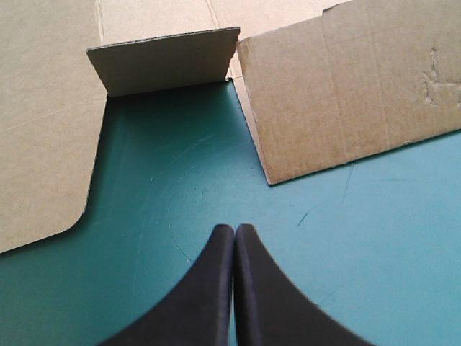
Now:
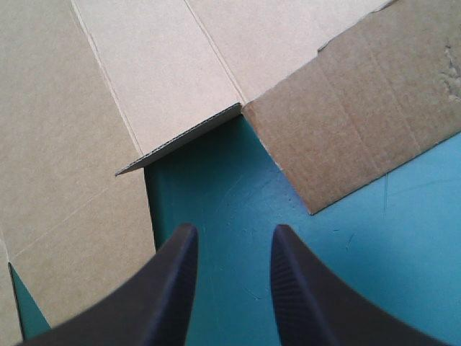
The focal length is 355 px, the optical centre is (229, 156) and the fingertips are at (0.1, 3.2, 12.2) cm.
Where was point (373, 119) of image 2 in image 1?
[355, 97]
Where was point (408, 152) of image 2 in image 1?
[377, 144]
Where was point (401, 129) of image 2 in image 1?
[377, 117]
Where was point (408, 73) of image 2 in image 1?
[395, 61]
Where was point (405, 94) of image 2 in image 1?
[389, 82]
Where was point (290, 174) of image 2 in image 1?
[263, 130]
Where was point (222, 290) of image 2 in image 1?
[152, 244]
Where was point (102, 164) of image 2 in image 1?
[62, 88]
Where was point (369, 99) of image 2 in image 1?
[357, 75]
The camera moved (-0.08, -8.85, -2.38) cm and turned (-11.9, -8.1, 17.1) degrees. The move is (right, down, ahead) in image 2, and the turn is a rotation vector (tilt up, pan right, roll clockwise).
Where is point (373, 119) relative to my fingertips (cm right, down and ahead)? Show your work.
In image 1: (355, 97)
Lens distortion: small
Corrected for the turn = (355, 97) rotated by (11.9, 8.1, -17.1) degrees = (387, -37)
Disparity in y = -37 - 119 = -156 px
Pixels from centre = -37 - 156 = -193 px
Depth = (focal length * move down - pixels from centre * move ahead) / disparity = (355 * (-8.85) - (-193) * (-2.38)) / (-156) = (-3141.75 - 459.34) / (-156) = -3601.09 / (-156) = 23.1 cm
Right of the camera = (x - centre x) * depth / focal length = (373 - 229) * 23.1 / 355 = 9.4 cm
Down from the camera = (y - centre y) * depth / focal length = (119 - 156) * 23.1 / 355 = -2.4 cm
Offset = (right, down, depth) - fingertips = (9.4, -2.4, 23.1) - (0.1, 3.2, 12.2) = (9.3, -5.6, 10.9) cm
If I closed now, would that point be between the fingertips? no
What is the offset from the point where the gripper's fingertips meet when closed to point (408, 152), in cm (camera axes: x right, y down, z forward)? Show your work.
In image 1: (377, 144)
Lens distortion: small
Corrected for the turn = (377, 144) rotated by (11.9, 8.1, -17.1) degrees = (424, 9)
Disparity in y = 9 - 152 = -143 px
Pixels from centre = 9 - 156 = -147 px
Depth = (focal length * move down - pixels from centre * move ahead) / disparity = (355 * (-8.85) - (-147) * (-2.38)) / (-143) = (-3141.75 - 349.86) / (-143) = -3491.61 / (-143) = 24.4 cm
Right of the camera ~ 12.1 cm
Down from the camera ~ -0.3 cm
Offset = (right, down, depth) - fingertips = (12.1, -0.3, 24.4) - (0.1, 3.2, 12.2) = (12.0, -3.5, 12.2) cm
If I closed now, would that point be between the fingertips? no
